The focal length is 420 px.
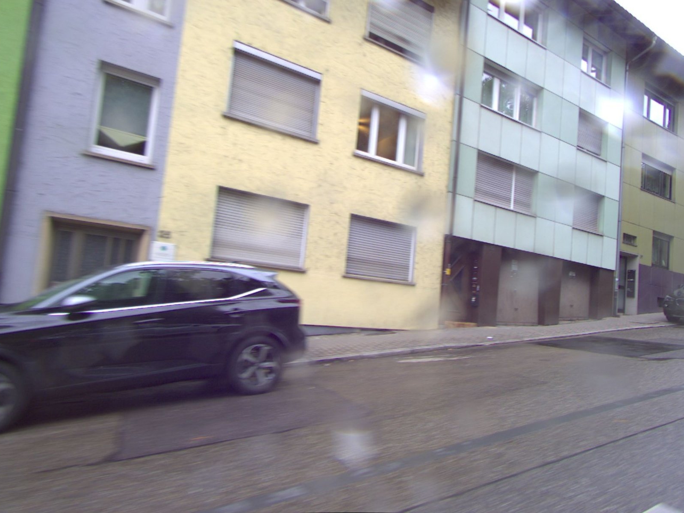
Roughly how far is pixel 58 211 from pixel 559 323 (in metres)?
12.0

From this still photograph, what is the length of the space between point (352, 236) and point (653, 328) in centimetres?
817

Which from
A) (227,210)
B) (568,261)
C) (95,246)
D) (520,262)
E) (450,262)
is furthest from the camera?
(568,261)

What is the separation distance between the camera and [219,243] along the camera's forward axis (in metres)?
8.36

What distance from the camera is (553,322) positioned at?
474 inches

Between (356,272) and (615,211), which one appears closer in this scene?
(356,272)

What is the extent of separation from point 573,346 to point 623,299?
10.00 metres

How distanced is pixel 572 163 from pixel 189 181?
479 inches

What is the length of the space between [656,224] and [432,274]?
12.0 metres

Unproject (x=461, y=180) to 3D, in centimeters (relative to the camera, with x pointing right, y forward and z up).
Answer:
(326, 1134, 197)

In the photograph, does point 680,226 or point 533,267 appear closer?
point 533,267

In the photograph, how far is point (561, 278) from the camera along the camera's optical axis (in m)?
14.1

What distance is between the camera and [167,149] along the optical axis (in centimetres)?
781

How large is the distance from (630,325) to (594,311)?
3065 mm

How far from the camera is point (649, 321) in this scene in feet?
42.1

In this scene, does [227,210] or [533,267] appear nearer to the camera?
[227,210]

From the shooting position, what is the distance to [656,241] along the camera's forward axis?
16.9 meters

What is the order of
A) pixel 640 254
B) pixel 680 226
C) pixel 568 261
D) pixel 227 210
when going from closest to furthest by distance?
pixel 227 210
pixel 568 261
pixel 640 254
pixel 680 226

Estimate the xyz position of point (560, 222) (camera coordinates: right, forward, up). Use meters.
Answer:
(7.11, 13.53, 1.07)

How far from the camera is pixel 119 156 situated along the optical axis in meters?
7.48

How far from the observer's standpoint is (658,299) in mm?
13779

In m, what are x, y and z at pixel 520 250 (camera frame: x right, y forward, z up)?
(5.63, 13.08, 0.17)

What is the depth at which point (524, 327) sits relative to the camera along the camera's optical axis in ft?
35.3
